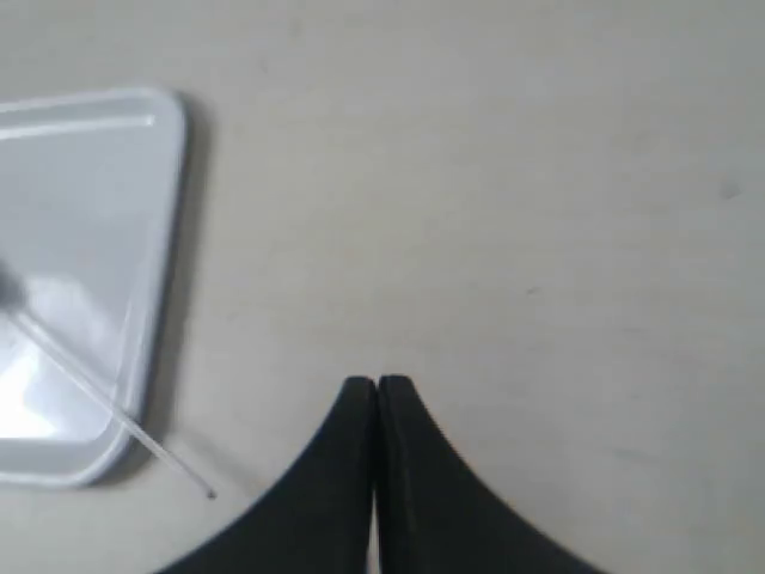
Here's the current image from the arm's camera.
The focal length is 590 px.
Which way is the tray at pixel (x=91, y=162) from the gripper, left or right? Left.
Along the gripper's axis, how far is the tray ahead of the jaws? Approximately 19 cm.
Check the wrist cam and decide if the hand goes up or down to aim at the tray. Up.
